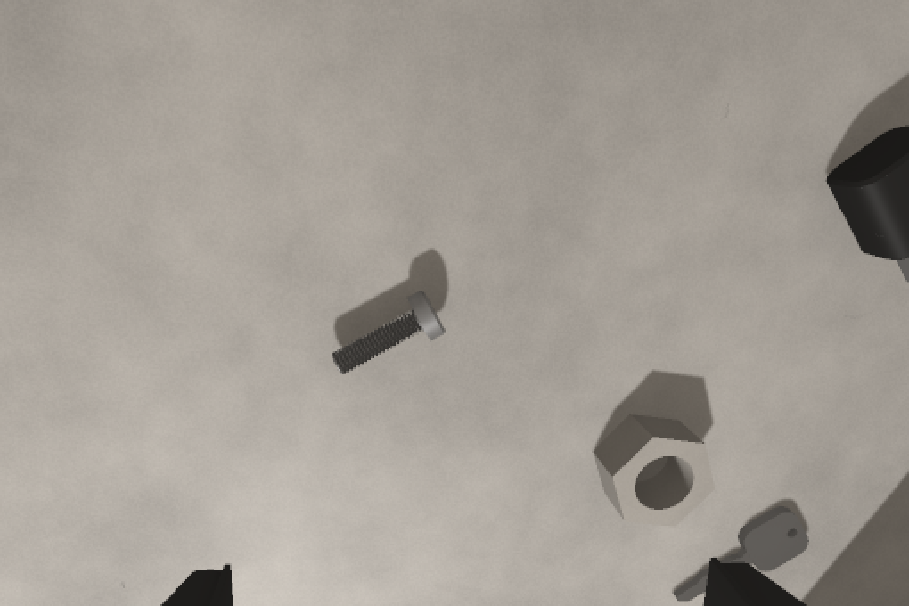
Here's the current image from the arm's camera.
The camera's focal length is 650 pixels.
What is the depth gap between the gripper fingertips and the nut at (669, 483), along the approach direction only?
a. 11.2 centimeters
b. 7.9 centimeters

a

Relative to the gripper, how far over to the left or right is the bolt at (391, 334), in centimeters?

Left by 1.1 centimeters

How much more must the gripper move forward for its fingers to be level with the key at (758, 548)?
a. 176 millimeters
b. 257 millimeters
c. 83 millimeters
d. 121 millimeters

d

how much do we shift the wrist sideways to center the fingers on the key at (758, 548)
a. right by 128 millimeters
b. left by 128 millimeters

a

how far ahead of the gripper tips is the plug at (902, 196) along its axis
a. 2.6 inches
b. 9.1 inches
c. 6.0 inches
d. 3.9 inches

d

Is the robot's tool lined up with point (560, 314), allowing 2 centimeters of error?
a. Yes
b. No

b

